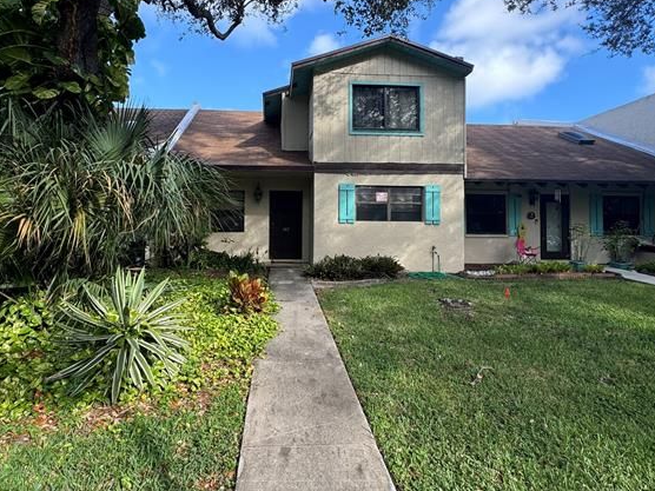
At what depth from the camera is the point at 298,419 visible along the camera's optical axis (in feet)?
11.2

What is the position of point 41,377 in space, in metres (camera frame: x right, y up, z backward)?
(-2.83, -1.29, -3.57)

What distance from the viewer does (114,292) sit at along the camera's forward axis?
151 inches

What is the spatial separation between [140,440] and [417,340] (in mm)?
3631

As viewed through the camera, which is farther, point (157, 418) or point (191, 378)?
point (191, 378)

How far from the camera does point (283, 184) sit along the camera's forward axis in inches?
466

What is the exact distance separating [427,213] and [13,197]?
31.1 ft

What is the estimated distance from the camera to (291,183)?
38.9ft

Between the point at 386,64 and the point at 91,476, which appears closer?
the point at 91,476

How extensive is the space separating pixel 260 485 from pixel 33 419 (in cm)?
221

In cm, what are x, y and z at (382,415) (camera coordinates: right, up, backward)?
(46, -148, -350)

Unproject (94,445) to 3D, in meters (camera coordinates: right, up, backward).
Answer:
(-1.81, -1.53, -2.87)

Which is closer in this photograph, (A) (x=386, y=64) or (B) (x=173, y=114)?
(A) (x=386, y=64)

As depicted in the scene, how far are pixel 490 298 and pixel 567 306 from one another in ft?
4.14

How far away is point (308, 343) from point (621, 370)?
3638mm

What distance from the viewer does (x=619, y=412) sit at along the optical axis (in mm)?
3776

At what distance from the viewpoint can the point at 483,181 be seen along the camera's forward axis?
465 inches

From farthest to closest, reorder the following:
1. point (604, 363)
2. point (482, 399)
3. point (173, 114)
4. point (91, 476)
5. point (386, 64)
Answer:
point (173, 114), point (386, 64), point (604, 363), point (482, 399), point (91, 476)

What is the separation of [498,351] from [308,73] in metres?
8.64

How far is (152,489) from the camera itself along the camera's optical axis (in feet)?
8.14

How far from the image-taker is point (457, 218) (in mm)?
11051

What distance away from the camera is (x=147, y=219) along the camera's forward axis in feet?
13.0

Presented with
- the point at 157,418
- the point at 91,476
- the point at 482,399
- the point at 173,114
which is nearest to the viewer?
the point at 91,476
